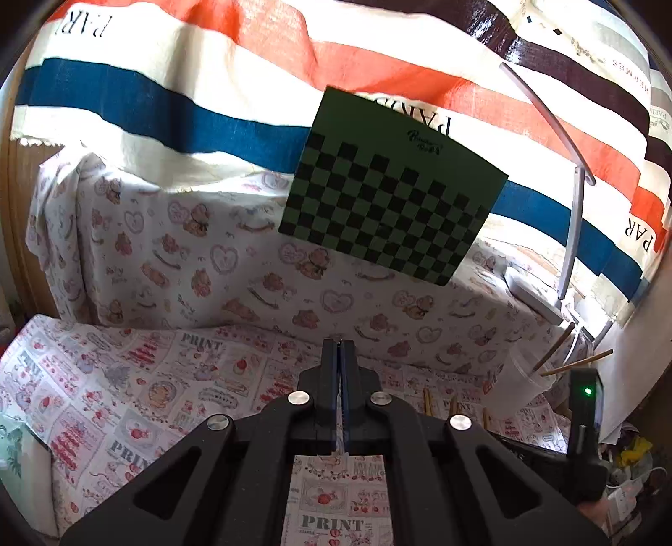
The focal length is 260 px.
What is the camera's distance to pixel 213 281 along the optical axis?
263 mm

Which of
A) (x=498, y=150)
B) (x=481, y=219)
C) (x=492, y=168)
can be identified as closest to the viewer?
(x=492, y=168)

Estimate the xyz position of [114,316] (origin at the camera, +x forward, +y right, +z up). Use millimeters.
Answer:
(260, -308, -51)

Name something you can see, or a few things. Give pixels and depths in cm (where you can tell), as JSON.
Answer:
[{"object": "bear-print cloth", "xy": [210, 261], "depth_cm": 25.7}, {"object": "cup", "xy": [515, 380], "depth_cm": 27.3}, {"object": "white lamp", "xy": [575, 231]}, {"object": "green checkered board", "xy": [391, 206], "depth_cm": 20.4}]

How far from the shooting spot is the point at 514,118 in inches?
10.26

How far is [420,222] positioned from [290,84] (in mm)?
184

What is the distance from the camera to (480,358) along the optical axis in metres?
0.35

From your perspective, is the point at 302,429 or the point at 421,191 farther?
the point at 421,191

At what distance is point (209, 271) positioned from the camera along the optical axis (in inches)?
10.25

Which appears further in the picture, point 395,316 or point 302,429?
point 395,316

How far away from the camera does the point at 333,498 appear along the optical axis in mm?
165

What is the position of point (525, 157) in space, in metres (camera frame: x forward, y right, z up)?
(0.283, 0.294, 0.190)

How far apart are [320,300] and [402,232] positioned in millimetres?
117

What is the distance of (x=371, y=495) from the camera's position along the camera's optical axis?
174 mm

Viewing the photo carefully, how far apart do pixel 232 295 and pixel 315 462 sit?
0.644ft

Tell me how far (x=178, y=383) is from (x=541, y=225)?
568mm

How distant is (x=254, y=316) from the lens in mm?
295

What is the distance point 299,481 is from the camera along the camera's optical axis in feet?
0.56
